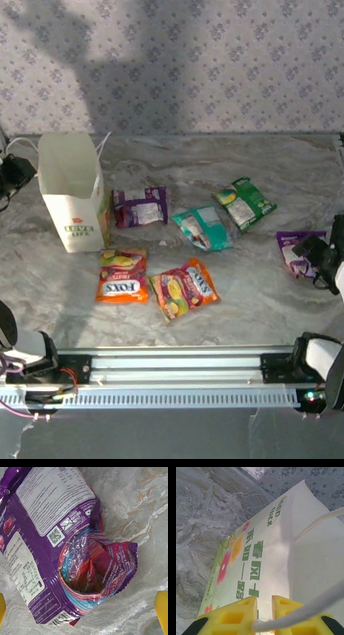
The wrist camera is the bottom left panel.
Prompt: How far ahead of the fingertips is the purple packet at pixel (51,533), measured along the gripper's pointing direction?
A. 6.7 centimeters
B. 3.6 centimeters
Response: B

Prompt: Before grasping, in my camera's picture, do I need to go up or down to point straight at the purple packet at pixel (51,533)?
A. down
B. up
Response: B

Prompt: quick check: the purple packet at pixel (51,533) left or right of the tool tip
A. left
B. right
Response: A

